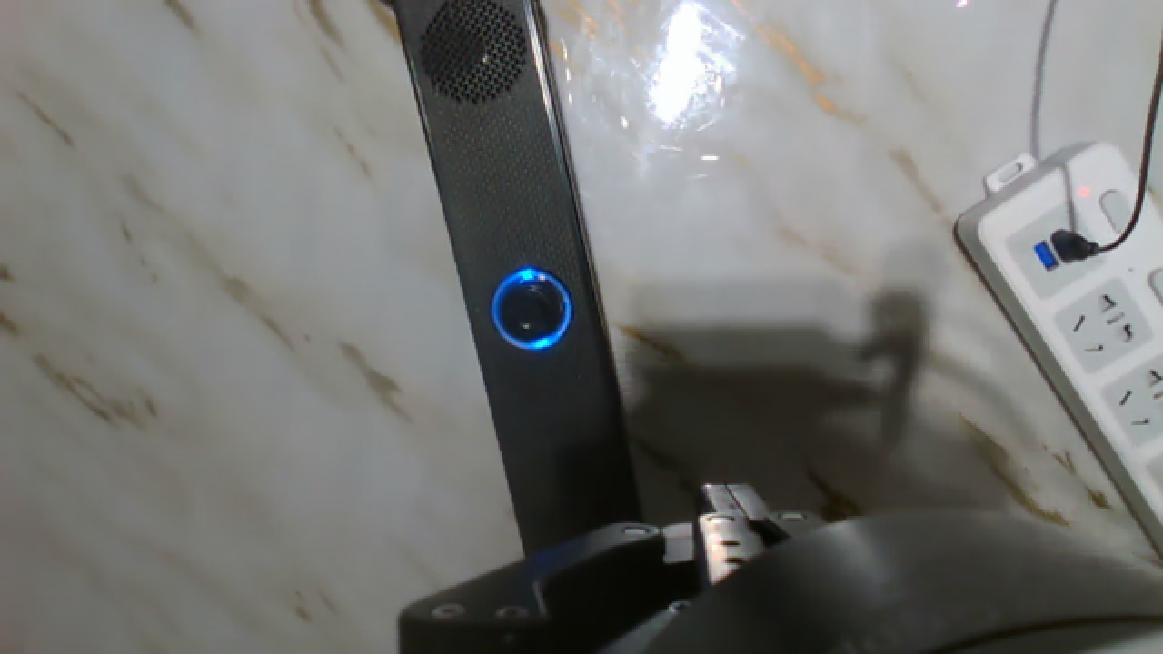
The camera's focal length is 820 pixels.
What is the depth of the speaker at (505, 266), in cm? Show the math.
Real size ≈ 5.9 cm
Edge pixels: (460, 277), (586, 247)
Size in pixels = √((586 - 460)² + (277 - 247)²) = 130 px
Distance = focal length × real size / size in pixels = 820 × 5.9 / 130 = 37.2 cm
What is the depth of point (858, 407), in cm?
42.3
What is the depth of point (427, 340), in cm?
43.6
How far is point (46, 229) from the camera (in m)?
0.445
